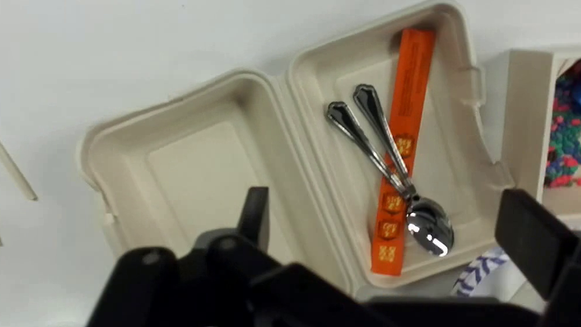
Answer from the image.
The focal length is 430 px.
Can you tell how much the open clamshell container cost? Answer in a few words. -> No, I can't tell its price.
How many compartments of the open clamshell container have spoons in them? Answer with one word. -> One
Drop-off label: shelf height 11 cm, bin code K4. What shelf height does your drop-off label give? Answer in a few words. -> 11 cm
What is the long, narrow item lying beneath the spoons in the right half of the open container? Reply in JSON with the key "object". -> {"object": "orange packet"}
Is distance camera to the silver spoon seen at (430, 224) smaller than 28 centimeters? -> nope
Distance of the point seen at (450, 129) relative to the silver spoon seen at (430, 224)? In centimeters, please. -> 8.8 centimeters
